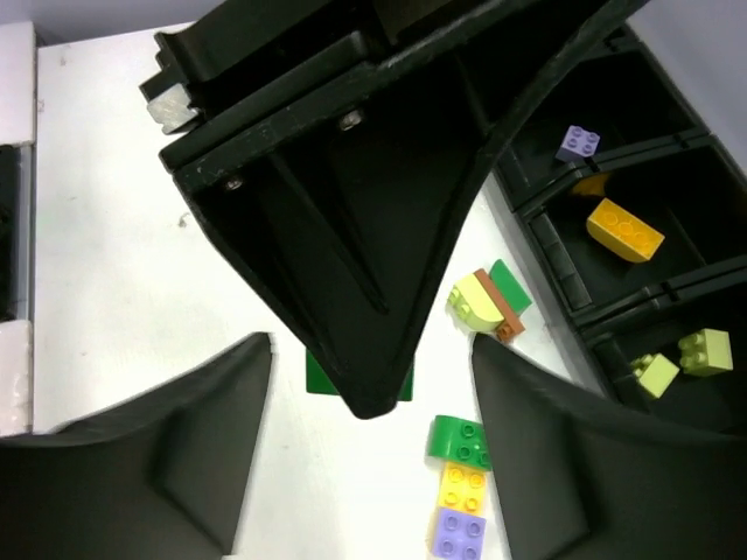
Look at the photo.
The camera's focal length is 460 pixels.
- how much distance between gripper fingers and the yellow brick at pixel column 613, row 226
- 14.2 inches.
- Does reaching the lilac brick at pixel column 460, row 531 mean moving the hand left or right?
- Right.
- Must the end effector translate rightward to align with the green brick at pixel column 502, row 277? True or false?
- True.
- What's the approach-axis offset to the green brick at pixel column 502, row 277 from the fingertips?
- 6.9 inches.
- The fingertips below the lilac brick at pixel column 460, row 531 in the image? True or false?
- False.
